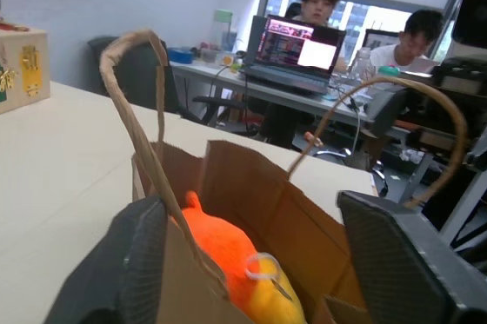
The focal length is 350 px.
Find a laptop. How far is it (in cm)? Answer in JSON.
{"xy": [292, 54], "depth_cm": 120.5}
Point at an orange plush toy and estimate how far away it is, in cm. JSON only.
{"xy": [260, 288], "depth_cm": 23.7}
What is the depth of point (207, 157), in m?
0.35
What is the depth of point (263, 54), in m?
1.24
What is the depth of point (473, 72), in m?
0.20
